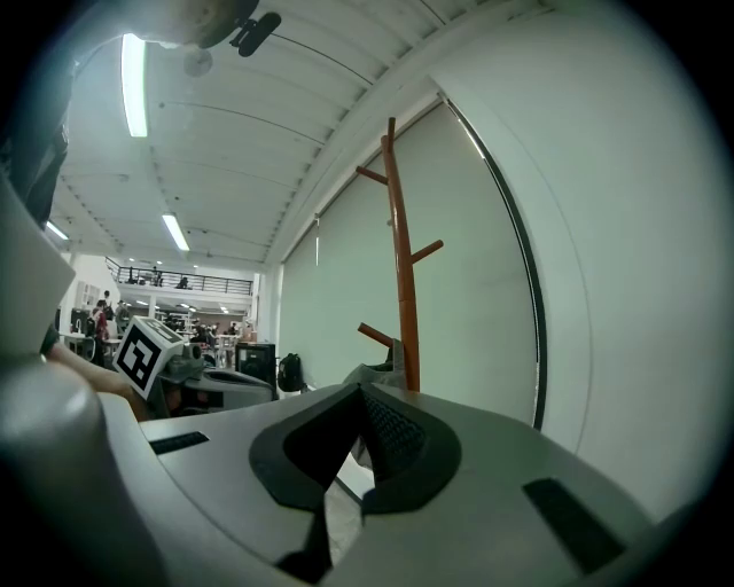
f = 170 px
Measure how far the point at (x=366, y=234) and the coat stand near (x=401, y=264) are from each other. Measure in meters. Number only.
0.94
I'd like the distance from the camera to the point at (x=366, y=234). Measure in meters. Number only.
1.19
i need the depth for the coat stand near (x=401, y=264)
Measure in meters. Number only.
0.33
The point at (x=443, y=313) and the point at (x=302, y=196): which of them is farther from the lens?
point at (x=302, y=196)
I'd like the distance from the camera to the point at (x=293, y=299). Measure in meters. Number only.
2.24
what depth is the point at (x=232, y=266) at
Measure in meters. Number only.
2.78
